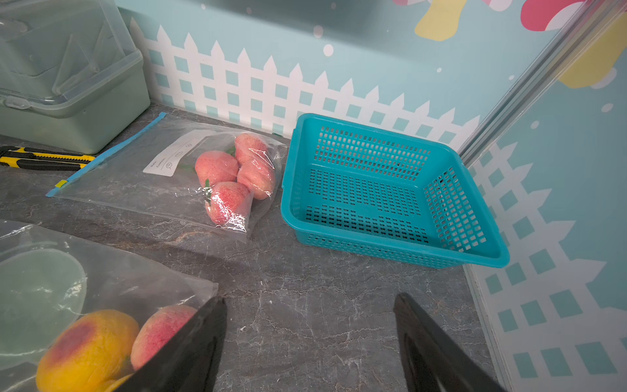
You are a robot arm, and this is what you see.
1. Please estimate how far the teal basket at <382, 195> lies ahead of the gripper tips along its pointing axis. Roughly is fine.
Roughly 15 inches.
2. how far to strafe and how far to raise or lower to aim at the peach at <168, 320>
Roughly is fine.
Approximately 6 inches left and 6 inches down.
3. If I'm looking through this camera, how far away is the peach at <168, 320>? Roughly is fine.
About 10 inches from the camera.
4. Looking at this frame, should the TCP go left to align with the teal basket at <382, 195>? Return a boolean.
false
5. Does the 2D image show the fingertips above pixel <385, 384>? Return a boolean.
True.
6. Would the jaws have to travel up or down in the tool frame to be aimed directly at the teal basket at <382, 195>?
Go down.
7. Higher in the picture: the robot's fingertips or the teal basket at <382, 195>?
The teal basket at <382, 195> is higher in the picture.
